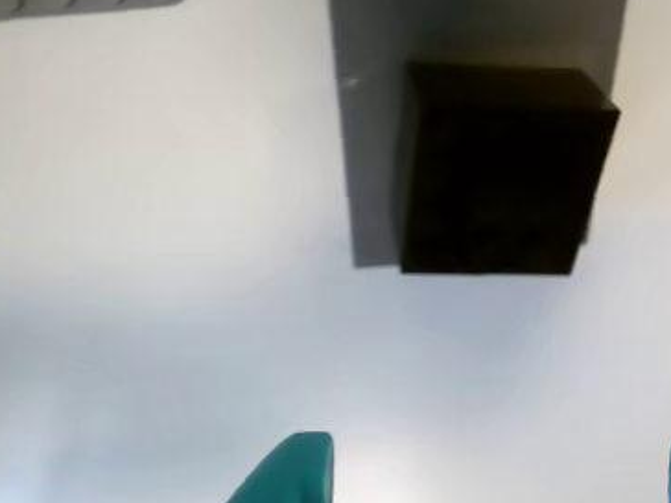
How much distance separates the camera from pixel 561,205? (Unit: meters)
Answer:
0.107
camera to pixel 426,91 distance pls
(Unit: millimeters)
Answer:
102
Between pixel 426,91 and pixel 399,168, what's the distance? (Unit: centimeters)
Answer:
1.9
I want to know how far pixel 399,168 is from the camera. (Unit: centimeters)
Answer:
11.8
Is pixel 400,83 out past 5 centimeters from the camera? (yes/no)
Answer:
Yes.
